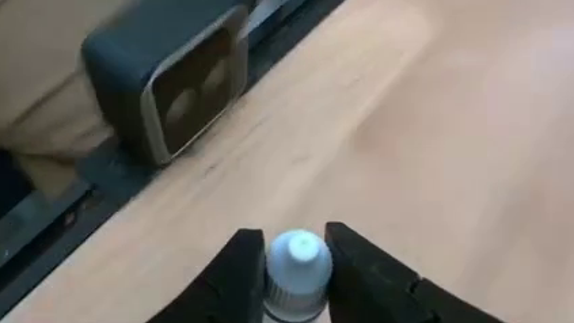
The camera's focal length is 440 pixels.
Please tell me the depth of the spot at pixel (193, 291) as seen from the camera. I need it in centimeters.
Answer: approximately 7 cm
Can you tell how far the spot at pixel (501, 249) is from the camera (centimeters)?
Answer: approximately 17 cm
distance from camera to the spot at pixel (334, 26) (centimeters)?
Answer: approximately 21 cm
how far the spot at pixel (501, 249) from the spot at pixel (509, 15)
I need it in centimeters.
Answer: approximately 13 cm
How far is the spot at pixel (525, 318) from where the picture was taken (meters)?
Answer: approximately 0.16 m
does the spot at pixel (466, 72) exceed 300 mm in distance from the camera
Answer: no
